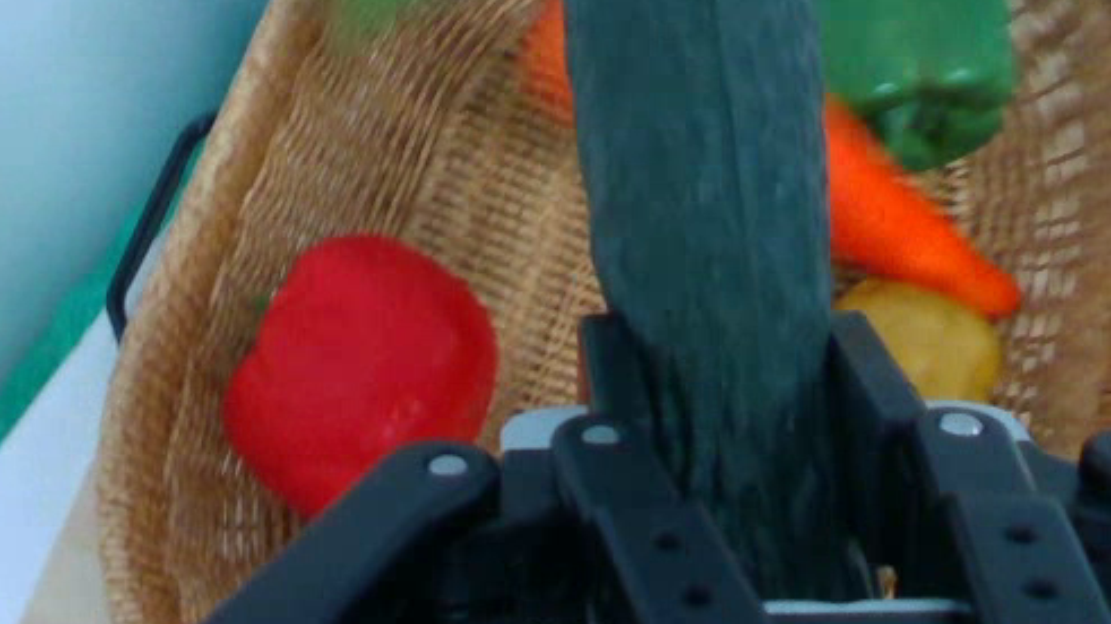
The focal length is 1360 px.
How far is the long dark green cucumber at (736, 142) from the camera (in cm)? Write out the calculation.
True size ≈ 3.0 cm
Endpoints: (579, 157), (822, 134)
Apparent size = √((822 − 579)² + (157 − 134)²) = 244 px
Distance = focal length × true size ÷ apparent size = 1360 × 3.0 ÷ 244 = 16.7 cm
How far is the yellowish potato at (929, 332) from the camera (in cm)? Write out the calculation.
True size ≈ 4.6 cm
Endpoints: (879, 278), (989, 395)
Apparent size = √((989 − 879)² + (395 − 278)²) = 161 px
Distance = focal length × true size ÷ apparent size = 1360 × 4.6 ÷ 161 = 38.9 cm
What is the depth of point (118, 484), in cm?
35.5
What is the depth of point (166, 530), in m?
0.373
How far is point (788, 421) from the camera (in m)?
0.160
